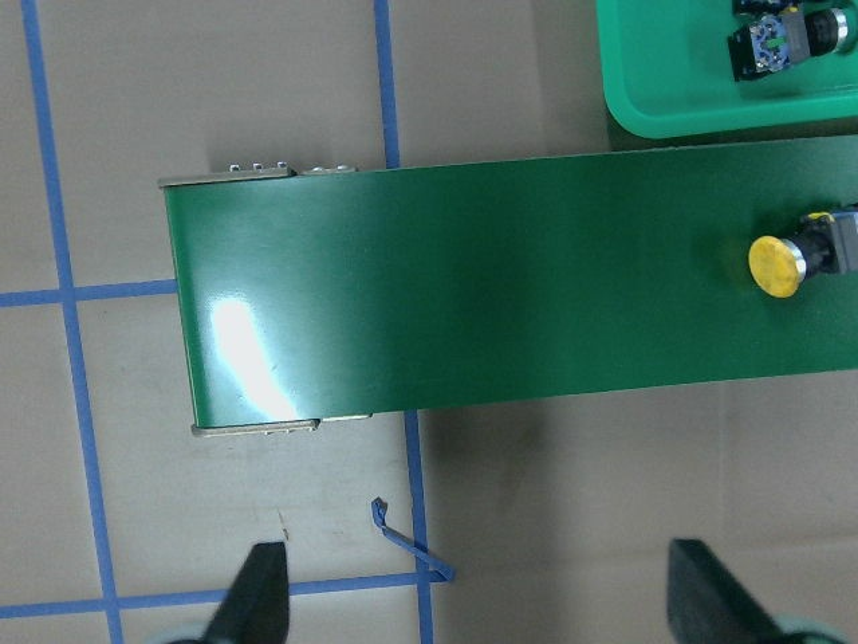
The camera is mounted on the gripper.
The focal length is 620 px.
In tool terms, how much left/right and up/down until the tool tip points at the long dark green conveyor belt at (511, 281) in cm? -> 3.6 centimeters right / 6.1 centimeters up
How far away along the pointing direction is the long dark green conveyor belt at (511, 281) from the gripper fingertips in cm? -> 23.0 centimeters
